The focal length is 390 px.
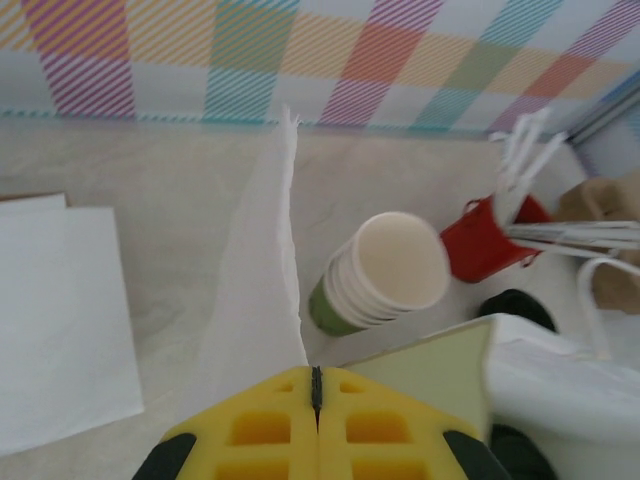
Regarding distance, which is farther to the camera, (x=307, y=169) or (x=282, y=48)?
(x=307, y=169)

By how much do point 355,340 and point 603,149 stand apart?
2.357ft

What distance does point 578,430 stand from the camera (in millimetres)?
329

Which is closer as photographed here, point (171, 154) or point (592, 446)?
point (592, 446)

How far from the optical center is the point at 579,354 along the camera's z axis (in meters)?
0.226

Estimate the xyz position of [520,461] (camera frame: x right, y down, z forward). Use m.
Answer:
(0.177, 0.189, 0.334)

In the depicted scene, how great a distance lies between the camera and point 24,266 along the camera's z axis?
0.333 meters

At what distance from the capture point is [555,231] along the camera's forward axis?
0.480 m

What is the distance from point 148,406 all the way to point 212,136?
338mm

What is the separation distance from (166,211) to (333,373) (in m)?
0.420

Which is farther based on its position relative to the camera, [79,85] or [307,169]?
[307,169]

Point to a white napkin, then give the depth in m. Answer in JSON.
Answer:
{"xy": [255, 300], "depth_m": 0.164}

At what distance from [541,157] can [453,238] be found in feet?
0.479

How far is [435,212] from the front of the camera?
60.1 cm

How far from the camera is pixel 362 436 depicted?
0.070 meters

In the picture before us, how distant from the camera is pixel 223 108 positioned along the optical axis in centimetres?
54.0

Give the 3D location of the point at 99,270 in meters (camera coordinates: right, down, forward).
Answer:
(-0.195, 0.027, 0.354)

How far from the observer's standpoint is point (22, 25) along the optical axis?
37.8cm
